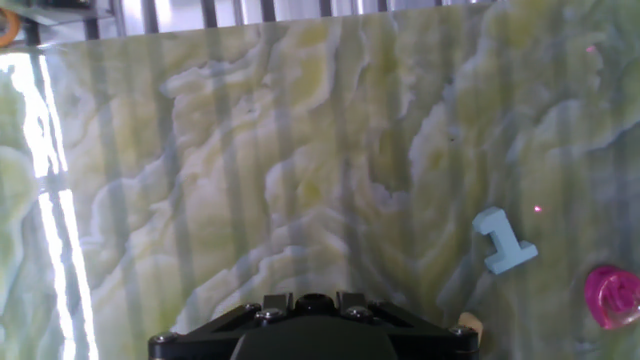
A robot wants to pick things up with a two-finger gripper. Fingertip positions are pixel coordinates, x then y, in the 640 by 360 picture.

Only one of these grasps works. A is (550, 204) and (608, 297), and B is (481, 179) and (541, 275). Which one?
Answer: B

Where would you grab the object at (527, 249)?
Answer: [[474, 278], [515, 202]]

